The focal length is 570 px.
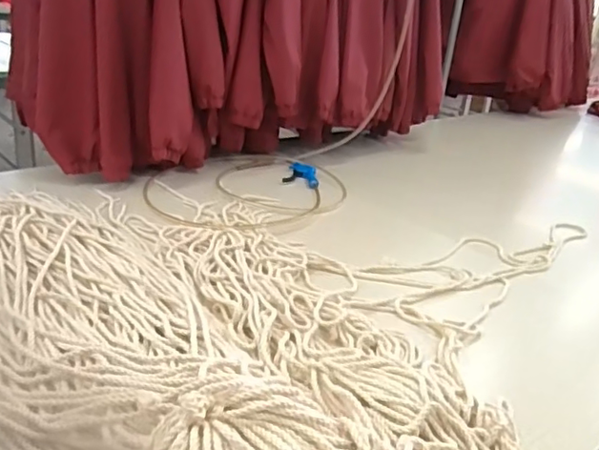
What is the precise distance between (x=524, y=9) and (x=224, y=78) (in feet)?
4.930

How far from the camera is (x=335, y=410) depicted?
63.1cm

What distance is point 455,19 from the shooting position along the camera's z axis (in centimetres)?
222.0

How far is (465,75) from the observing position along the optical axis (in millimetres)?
2294

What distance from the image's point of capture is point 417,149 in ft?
6.085

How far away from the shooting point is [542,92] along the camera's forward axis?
7.662 ft

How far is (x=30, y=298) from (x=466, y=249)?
0.772 metres

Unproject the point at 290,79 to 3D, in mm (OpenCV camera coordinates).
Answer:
(-21, -343, 1341)

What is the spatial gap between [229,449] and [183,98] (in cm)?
89.5

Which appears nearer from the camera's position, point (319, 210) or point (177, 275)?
point (177, 275)

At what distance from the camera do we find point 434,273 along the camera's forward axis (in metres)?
1.004

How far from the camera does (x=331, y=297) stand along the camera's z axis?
0.853 metres

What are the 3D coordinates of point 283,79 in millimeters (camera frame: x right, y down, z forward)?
(-37, -342, 1338)

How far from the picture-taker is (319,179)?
135.6 cm

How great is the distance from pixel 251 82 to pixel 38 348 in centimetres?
82.9

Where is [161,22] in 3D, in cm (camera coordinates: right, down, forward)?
(-28.6, -42.0, 118.0)

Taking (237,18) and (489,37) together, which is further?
(489,37)

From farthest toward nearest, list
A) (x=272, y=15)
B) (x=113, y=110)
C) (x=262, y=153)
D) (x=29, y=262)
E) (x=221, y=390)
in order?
(x=262, y=153)
(x=272, y=15)
(x=113, y=110)
(x=29, y=262)
(x=221, y=390)

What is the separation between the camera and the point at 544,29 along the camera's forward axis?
2.248 metres

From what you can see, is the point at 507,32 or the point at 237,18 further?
the point at 507,32

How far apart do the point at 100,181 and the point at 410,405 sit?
2.712 feet

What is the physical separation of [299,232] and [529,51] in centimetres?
163.5

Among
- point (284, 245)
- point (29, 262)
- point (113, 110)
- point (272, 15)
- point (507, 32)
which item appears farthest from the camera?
point (507, 32)
